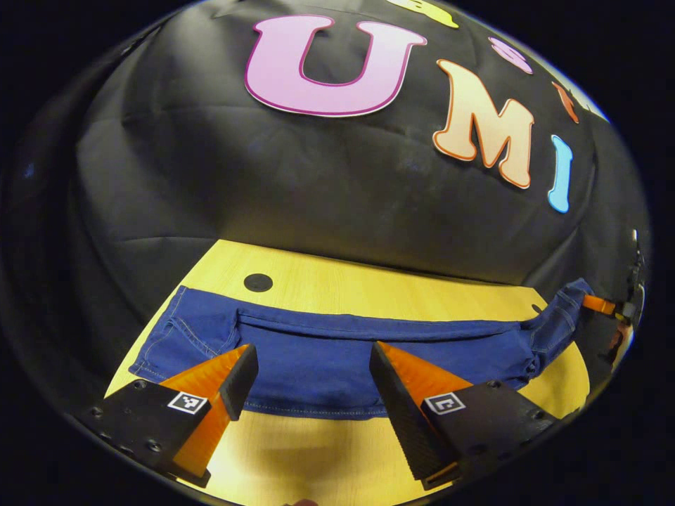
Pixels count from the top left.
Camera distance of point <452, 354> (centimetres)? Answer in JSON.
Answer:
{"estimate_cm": 30.7}
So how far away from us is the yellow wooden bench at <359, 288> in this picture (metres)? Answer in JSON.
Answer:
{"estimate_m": 0.449}
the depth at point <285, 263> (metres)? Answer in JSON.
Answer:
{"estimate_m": 0.468}
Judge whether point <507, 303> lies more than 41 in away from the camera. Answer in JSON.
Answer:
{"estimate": false}
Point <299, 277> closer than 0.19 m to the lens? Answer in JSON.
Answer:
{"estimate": false}
